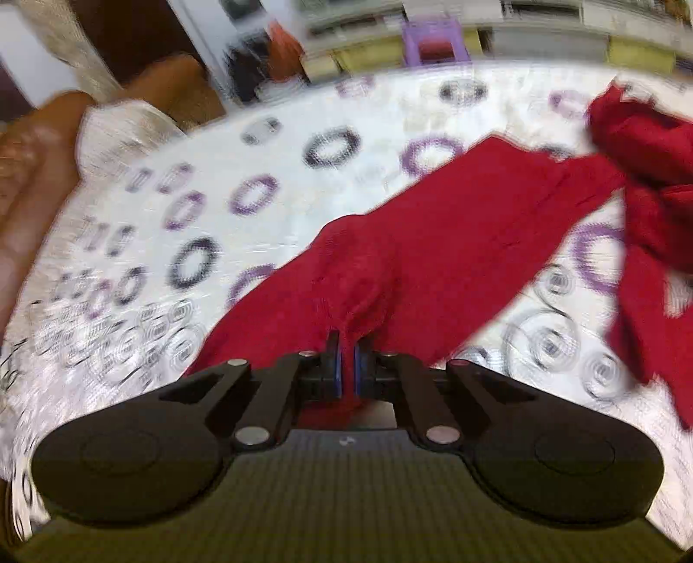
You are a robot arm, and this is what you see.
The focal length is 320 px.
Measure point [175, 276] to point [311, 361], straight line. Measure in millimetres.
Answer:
In the real scene, point [175, 276] and point [311, 361] are separated by 274mm, point to point.
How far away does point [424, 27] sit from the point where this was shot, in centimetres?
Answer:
Looking through the camera, point [424, 27] is about 104cm away.
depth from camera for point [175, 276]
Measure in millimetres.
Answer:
The z-distance from the camera to point [175, 276] is 308mm.
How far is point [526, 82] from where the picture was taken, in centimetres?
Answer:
Looking through the camera, point [526, 82] is about 31cm away.
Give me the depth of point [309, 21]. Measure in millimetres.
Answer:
The range from the camera to point [309, 21] is 1317mm.
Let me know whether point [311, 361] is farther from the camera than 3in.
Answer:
yep
